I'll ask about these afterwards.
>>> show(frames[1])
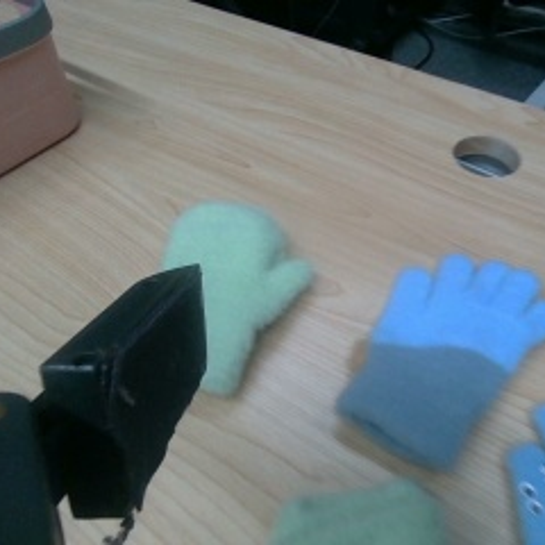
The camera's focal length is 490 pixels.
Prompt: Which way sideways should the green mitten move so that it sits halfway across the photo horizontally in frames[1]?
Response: Left

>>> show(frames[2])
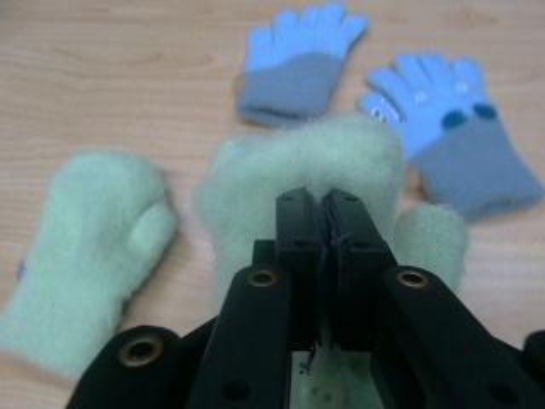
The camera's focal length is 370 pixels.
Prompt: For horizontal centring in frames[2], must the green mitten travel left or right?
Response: Right

